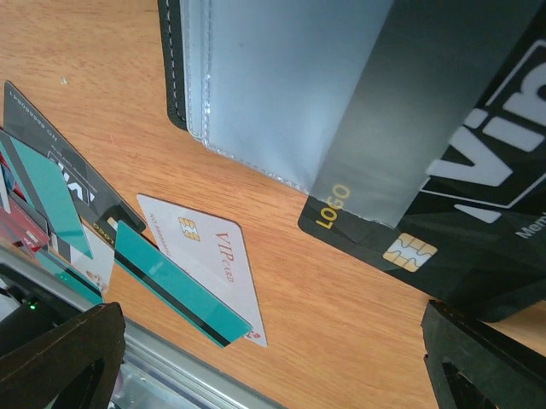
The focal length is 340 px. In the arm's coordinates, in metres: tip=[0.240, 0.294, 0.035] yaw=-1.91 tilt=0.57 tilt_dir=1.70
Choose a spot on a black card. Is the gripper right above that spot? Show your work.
Black card: pixel (467, 243)
Going straight down, the gripper lands at: (310, 261)
Error right in the image ≈ 0.037 m
Error up in the image ≈ 0.036 m
Image right, in the arm's axes = (cos(yaw), sin(yaw)) = (cos(-1.91), sin(-1.91)) = (-0.333, -0.943)
Image up, in the arm's axes = (-sin(yaw), cos(yaw)) = (0.943, -0.333)
Move = error right × image right + error up × image up = 0.037 × (-0.333, -0.943) + 0.036 × (0.943, -0.333) = (0.022, -0.047) m
Goal = tip + move = (0.240, 0.294) + (0.022, -0.047) = (0.262, 0.247) m
Length of the move = √(0.022² + (-0.047)²) = 0.052 m
Lined up (within 0.02 m)? 0.052 ≥ 0.02, so no
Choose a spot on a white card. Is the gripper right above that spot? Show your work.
White card: pixel (201, 242)
Going straight down, the gripper lands at: (310, 261)
Error right in the image ≈ -0.048 m
Error up in the image ≈ -0.015 m (as if seen from straight overhead; perspective puts the point's pixel above the landing spot)
Image right, in the arm's axes = (cos(yaw), sin(yaw)) = (cos(-1.91), sin(-1.91)) = (-0.333, -0.943)
Image up, in the arm's axes = (-sin(yaw), cos(yaw)) = (0.943, -0.333)
Move = error right × image right + error up × image up = -0.048 × (-0.333, -0.943) + (-0.015) × (0.943, -0.333) = (0.002, 0.050) m
Goal = tip + move = (0.240, 0.294) + (0.002, 0.050) = (0.242, 0.344) m
Length of the move = √(0.002² + 0.050²) = 0.050 m
Lined up (within 0.02 m)? 0.050 ≥ 0.02, so no
